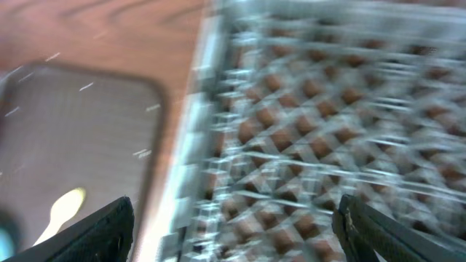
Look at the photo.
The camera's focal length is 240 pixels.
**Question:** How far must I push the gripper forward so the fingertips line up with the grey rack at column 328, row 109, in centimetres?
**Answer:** The grey rack at column 328, row 109 is 24.1 centimetres ahead.

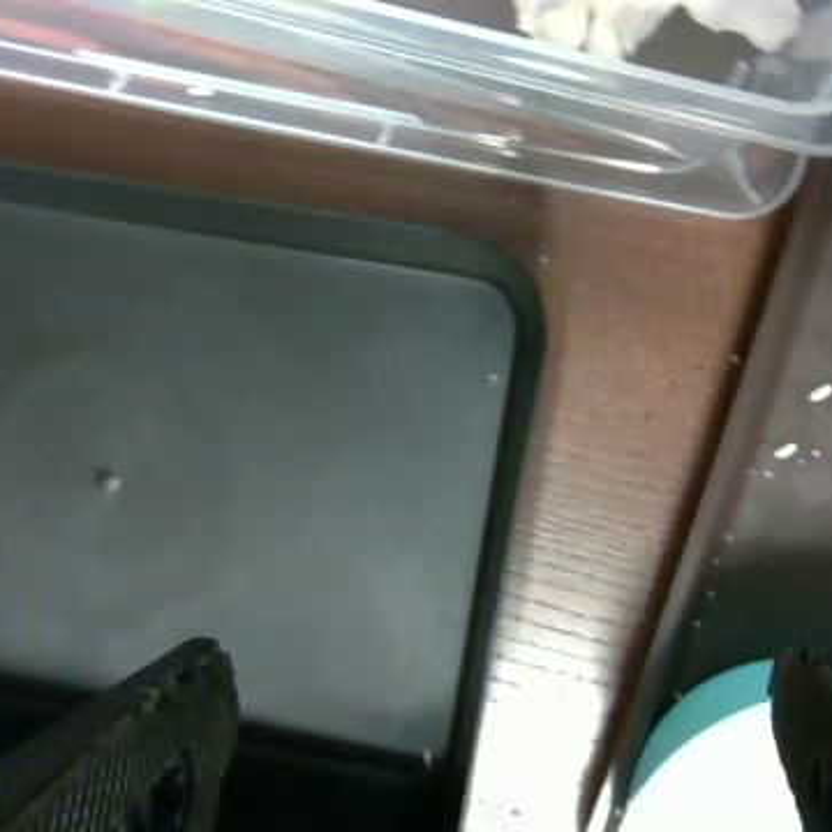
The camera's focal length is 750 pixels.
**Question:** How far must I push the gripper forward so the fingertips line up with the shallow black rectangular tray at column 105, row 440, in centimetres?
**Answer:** The shallow black rectangular tray at column 105, row 440 is 14.5 centimetres ahead.

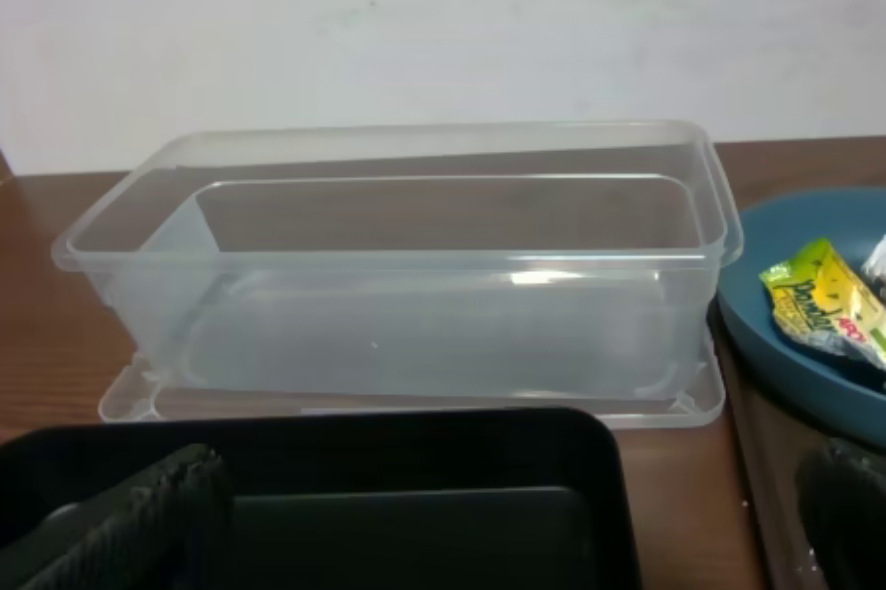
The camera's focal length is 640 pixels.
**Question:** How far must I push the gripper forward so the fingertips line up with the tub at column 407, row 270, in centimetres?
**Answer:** The tub at column 407, row 270 is 17.0 centimetres ahead.

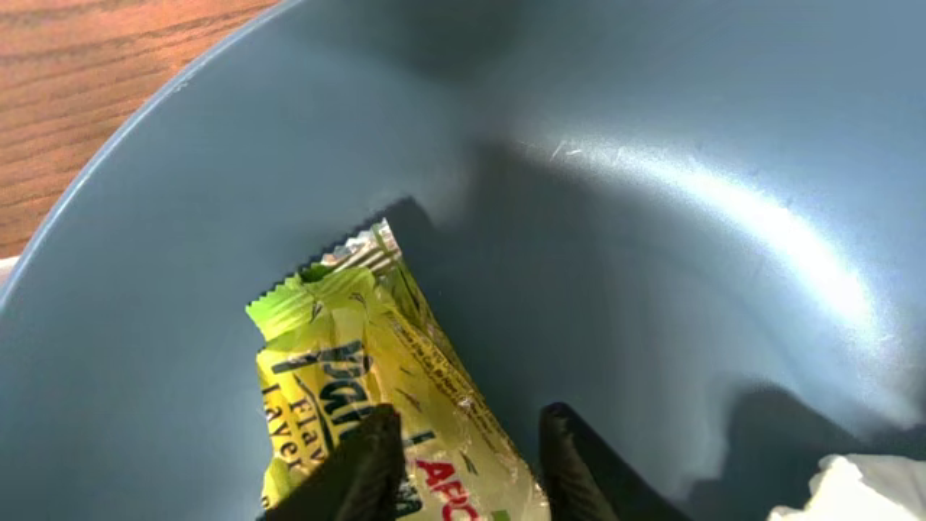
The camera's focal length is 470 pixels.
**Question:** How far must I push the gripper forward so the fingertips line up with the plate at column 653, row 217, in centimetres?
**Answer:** The plate at column 653, row 217 is 2.7 centimetres ahead.

